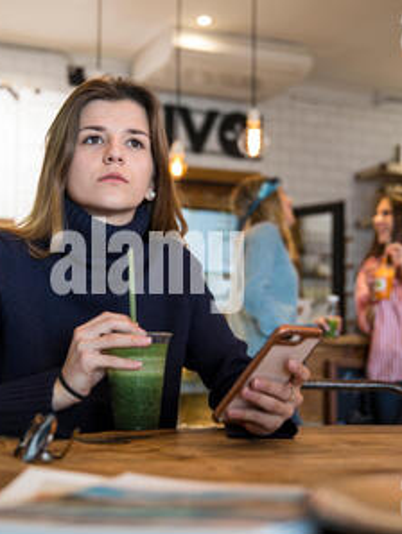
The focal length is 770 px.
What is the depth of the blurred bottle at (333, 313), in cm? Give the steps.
Endpoints: (333, 294), (334, 337)
Actual span ≈ 25.5 cm
Span in pixels = √((334 − 333)² + (337 − 294)²) = 43 px
Depth = focal length × actual span / span in pixels = 770 × 25.5 / 43 = 456.6 cm
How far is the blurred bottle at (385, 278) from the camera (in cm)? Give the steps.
Endpoints: (385, 256), (381, 300)
Actual span ≈ 24.5 cm
Span in pixels = √((385 − 381)² + (300 − 256)²) = 44 px
Depth = focal length × actual span / span in pixels = 770 × 24.5 / 44 = 428.8 cm
